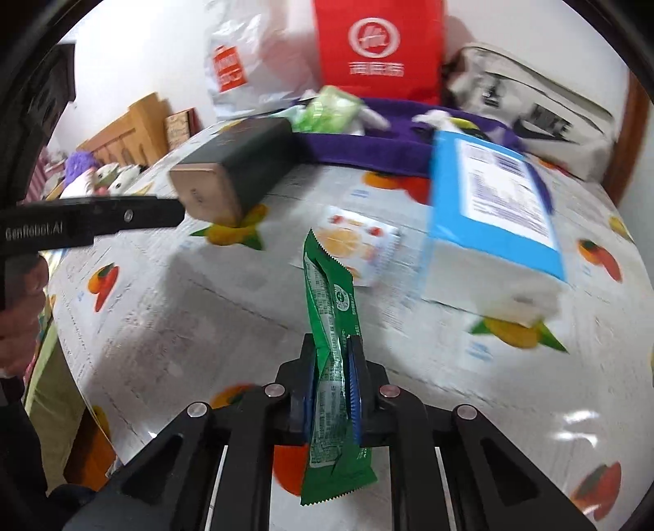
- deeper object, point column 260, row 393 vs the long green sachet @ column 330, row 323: The long green sachet @ column 330, row 323.
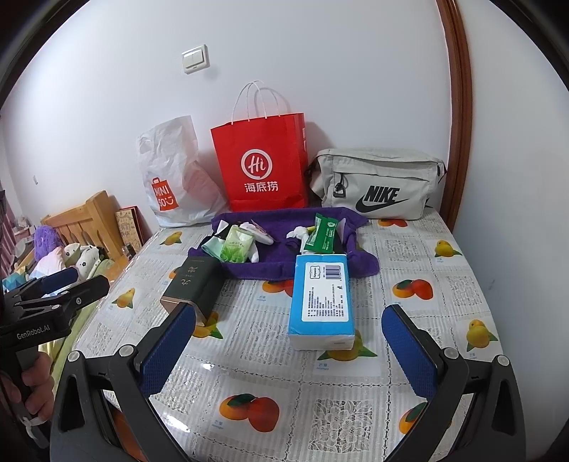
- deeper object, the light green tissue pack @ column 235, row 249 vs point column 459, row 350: The light green tissue pack @ column 235, row 249.
